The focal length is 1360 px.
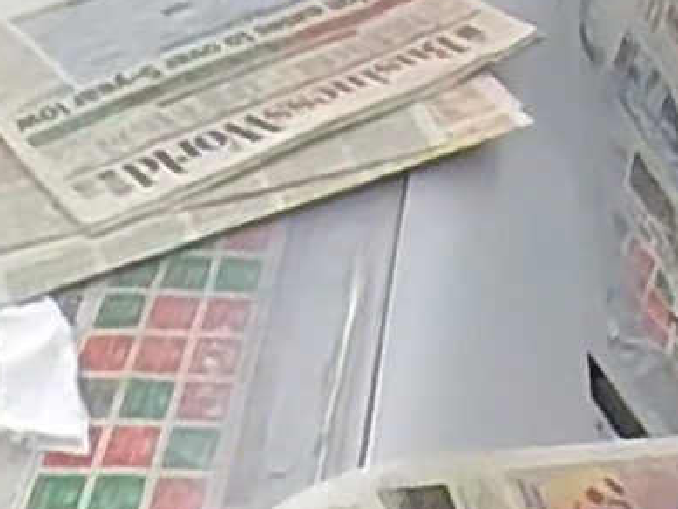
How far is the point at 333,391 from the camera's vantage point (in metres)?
0.678

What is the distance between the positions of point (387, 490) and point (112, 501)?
4.85 inches

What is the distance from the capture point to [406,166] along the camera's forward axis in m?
0.774

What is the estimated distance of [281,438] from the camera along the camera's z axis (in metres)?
0.651

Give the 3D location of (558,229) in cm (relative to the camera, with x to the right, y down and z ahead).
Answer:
(13.1, -1.5, 80.9)

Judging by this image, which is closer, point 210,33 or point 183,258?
point 183,258

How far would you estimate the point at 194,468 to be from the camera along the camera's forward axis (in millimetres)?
638

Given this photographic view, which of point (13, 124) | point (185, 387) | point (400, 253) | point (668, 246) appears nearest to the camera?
point (185, 387)

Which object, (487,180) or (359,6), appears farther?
(359,6)

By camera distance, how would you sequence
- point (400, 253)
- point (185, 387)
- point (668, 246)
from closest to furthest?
1. point (185, 387)
2. point (400, 253)
3. point (668, 246)

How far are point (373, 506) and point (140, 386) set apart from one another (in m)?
0.139

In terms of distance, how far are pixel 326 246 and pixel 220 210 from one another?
0.203ft

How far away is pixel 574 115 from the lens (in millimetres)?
904

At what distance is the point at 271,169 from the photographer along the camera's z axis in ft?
2.559

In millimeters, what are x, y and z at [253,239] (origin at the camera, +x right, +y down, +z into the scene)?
(-44, -8, 739)

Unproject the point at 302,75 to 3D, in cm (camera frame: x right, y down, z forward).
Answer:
(-2.1, -11.0, 85.0)

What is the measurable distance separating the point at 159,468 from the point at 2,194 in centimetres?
22.5

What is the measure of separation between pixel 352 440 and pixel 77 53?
0.379 meters

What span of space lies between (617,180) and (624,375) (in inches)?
7.22

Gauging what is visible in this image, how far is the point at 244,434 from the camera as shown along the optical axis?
652 millimetres

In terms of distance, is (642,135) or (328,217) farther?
(642,135)

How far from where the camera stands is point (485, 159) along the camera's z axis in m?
0.788

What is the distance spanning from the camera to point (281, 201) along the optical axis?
2.481 feet
